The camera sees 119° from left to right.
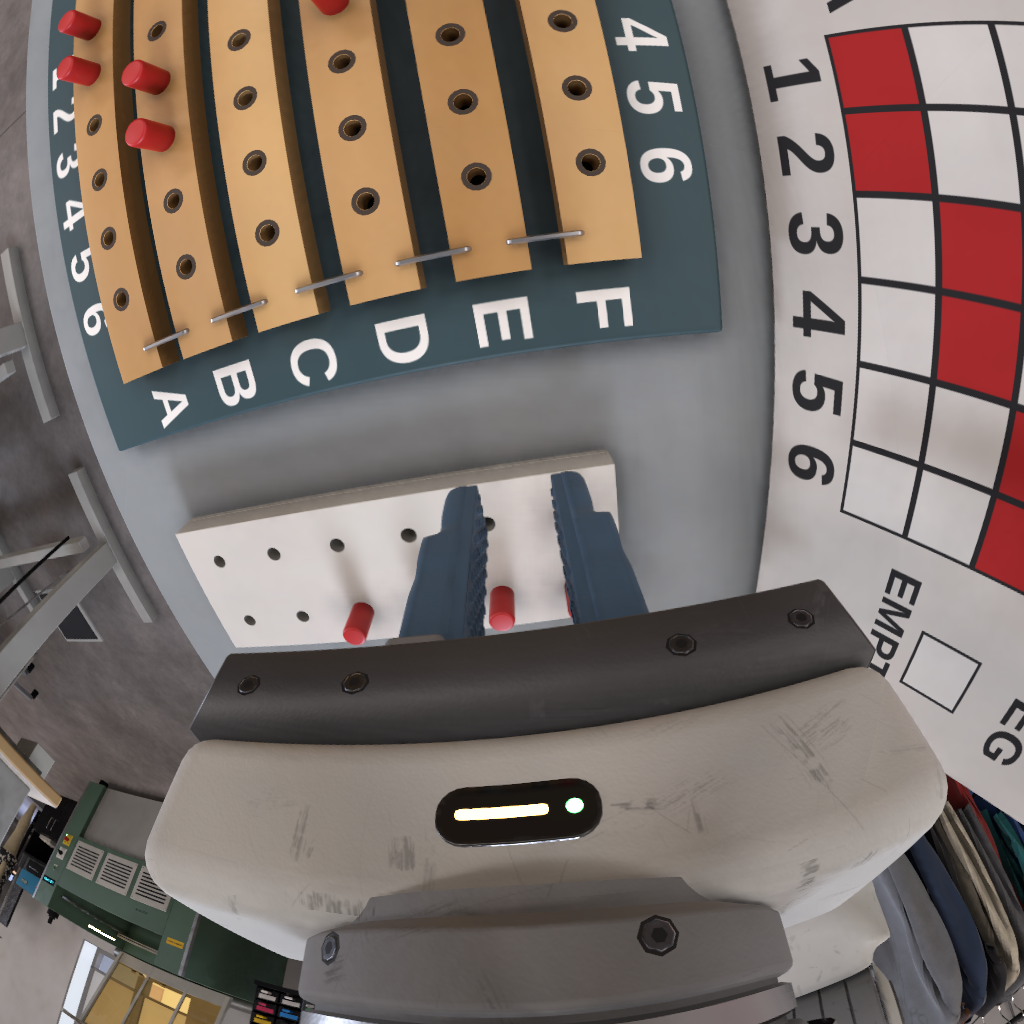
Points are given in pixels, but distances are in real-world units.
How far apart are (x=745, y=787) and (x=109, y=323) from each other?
10.31 inches

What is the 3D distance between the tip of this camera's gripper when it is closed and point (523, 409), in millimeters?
63

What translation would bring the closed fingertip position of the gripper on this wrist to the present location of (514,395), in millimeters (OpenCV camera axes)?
(-1, -48, 43)

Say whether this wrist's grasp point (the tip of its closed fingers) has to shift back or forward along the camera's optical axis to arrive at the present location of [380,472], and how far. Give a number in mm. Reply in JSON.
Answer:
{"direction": "forward", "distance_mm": 59}

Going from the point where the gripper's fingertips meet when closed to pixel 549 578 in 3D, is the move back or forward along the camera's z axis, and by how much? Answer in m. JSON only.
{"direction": "forward", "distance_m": 0.066}

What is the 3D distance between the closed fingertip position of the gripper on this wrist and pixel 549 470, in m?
0.05

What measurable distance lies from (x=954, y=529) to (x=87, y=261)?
15.79 inches

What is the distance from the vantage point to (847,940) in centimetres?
21.3

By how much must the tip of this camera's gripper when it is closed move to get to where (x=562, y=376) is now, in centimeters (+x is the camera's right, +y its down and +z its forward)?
(1.9, -5.5, 3.9)

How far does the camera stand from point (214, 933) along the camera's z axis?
1463mm

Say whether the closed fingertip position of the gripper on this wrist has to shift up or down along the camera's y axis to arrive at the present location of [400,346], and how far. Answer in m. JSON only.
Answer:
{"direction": "up", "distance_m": 0.063}

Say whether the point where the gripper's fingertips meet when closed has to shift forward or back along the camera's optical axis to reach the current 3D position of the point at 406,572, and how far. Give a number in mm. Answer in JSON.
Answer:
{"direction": "forward", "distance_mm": 64}

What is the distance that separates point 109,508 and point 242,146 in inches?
62.38

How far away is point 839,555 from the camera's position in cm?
19.6

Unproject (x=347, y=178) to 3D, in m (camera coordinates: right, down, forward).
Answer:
(-0.058, -0.118, 0.140)

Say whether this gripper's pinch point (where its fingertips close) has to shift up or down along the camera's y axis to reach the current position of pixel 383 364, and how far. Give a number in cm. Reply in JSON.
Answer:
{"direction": "up", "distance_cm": 5.7}

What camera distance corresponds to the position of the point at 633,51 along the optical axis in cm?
12.6

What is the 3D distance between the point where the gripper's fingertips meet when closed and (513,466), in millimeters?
56

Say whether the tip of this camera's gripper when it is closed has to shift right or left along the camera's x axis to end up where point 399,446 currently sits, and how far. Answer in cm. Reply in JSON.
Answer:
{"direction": "left", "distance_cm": 5.3}

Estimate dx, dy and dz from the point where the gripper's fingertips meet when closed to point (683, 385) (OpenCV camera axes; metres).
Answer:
(0.074, -0.054, 0.041)
